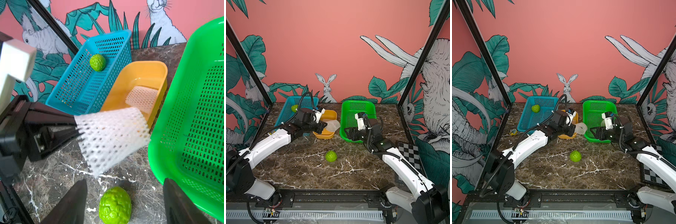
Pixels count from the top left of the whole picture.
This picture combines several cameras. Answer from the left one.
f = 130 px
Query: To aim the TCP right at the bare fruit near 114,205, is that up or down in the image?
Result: Down
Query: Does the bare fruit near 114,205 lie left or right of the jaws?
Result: Left
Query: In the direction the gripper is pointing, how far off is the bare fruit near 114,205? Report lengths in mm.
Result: 88 millimeters
